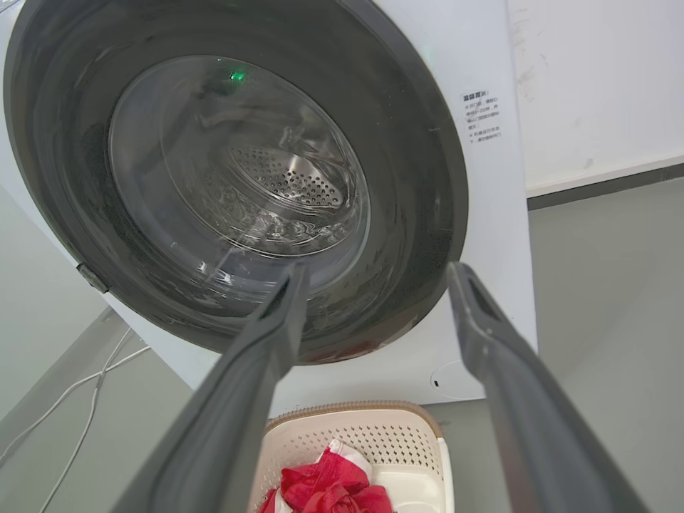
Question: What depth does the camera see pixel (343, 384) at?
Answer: It's about 24.0in away.

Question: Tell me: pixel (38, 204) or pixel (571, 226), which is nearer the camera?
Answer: Pixel (38, 204), I think.

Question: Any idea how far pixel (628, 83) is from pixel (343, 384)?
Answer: They're about 35.8in apart.

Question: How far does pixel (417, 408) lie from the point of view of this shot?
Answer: Around 18.9in.

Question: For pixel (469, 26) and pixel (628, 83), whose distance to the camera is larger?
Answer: It would be pixel (628, 83).

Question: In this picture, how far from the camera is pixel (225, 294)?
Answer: 19.9in, roughly.

